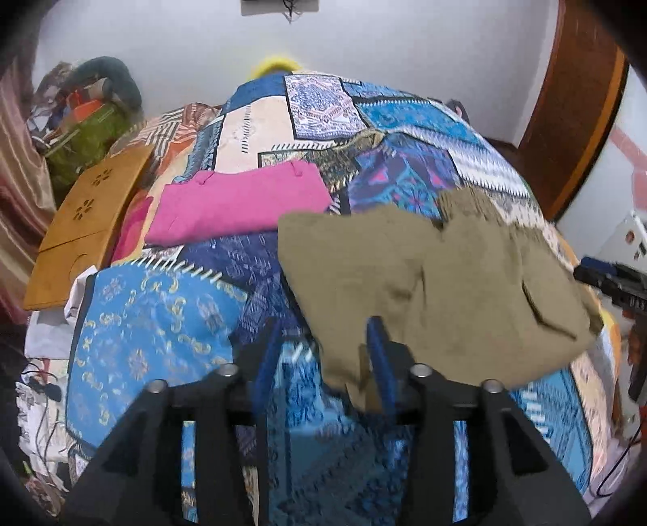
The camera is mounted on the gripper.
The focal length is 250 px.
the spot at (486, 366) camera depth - 12.5 centimeters
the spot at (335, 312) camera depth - 15.6 centimeters
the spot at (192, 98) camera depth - 112.0 centimeters
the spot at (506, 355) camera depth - 12.7 centimeters
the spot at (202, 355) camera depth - 18.7 centimeters
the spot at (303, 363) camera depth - 17.2 centimeters
